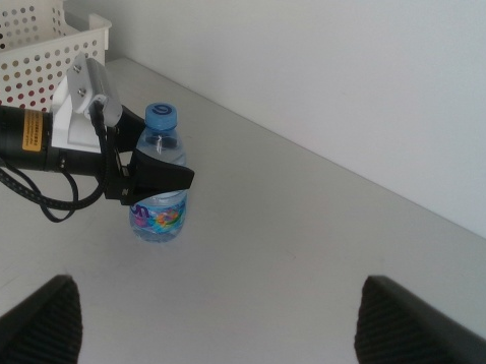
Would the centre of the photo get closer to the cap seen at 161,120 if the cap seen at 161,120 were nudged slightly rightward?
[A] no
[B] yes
[B]
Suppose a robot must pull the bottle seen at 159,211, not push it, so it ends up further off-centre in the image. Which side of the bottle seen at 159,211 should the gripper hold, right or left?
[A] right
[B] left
[B]
